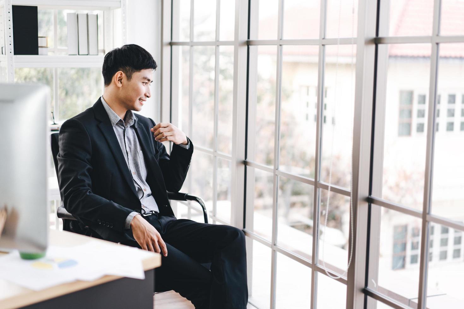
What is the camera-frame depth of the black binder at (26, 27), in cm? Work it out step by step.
Opposite edges: (24, 5), (26, 54)
Physical size across the view: about 31.2 cm
Size in pixels = sqrt((26 - 24)^2 + (54 - 5)^2) = 49 px
Focal length: about 490 px
Depth = focal length * physical size / size in pixels = 490 * 31.2 / 49 = 312.0 cm
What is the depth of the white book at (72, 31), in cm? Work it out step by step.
Opposite edges: (71, 12), (73, 55)
Physical size across the view: about 28.7 cm
Size in pixels = sqrt((73 - 71)^2 + (55 - 12)^2) = 43 px
Depth = focal length * physical size / size in pixels = 490 * 28.7 / 43 = 327.0 cm
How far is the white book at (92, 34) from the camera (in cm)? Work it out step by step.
Opposite edges: (92, 13), (93, 55)
Physical size across the view: about 28.7 cm
Size in pixels = sqrt((93 - 92)^2 + (55 - 13)^2) = 42 px
Depth = focal length * physical size / size in pixels = 490 * 28.7 / 42 = 334.8 cm
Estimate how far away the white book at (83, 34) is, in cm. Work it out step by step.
Opposite edges: (82, 13), (83, 55)
Physical size across the view: about 28.5 cm
Size in pixels = sqrt((83 - 82)^2 + (55 - 13)^2) = 42 px
Depth = focal length * physical size / size in pixels = 490 * 28.5 / 42 = 332.5 cm
